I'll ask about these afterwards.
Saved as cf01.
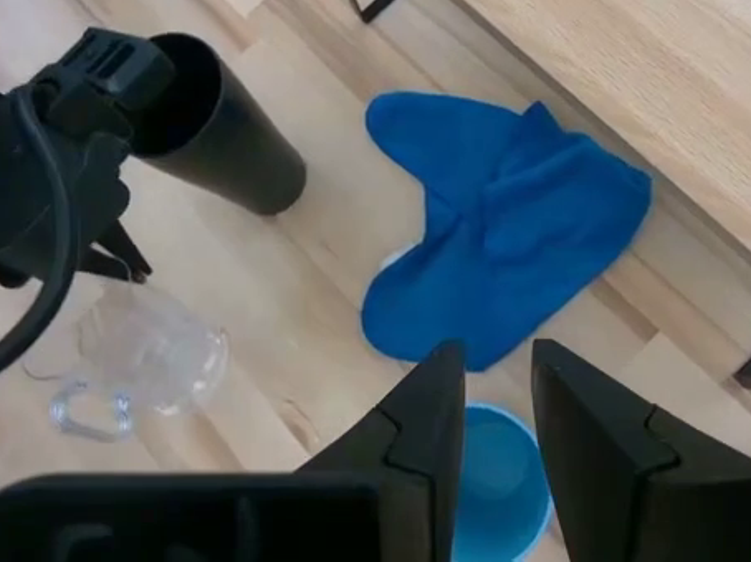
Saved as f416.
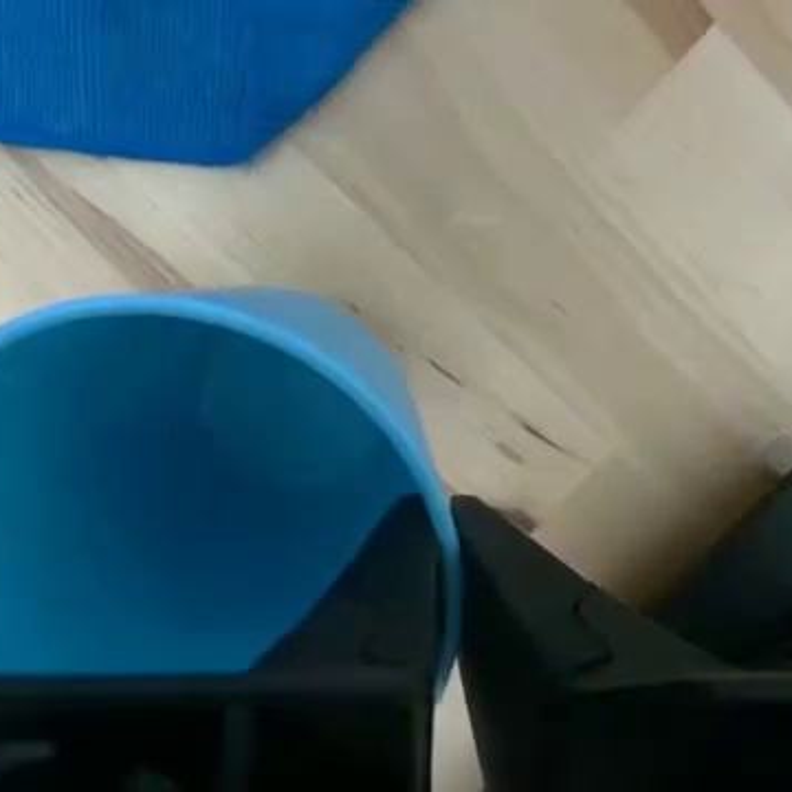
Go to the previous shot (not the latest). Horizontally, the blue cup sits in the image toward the right.
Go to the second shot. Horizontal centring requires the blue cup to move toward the right.
